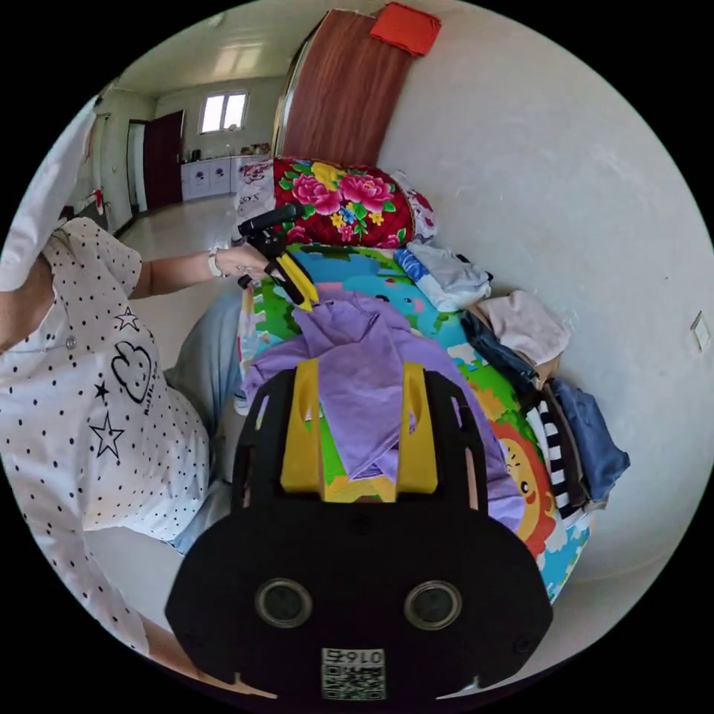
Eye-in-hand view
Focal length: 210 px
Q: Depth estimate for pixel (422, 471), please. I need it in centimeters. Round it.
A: 6 centimeters
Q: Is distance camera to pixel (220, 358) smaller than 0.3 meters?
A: no
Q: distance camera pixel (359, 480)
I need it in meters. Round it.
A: 0.35 meters
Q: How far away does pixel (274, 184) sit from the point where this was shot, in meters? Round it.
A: 0.76 meters
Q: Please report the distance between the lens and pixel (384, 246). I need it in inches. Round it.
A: 41 inches
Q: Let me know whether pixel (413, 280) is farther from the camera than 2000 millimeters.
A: no
